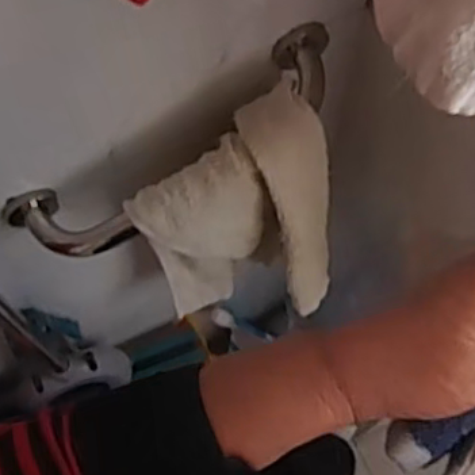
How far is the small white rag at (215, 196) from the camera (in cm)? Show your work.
Opposite edges: (292, 80), (292, 300)
True size ≈ 21.3 cm
Apparent size = 300 - 80 = 220 px
Focal length ≈ 810 px
Distance = focal length · true size / apparent size = 810 · 21.3 / 220 = 78.4 cm
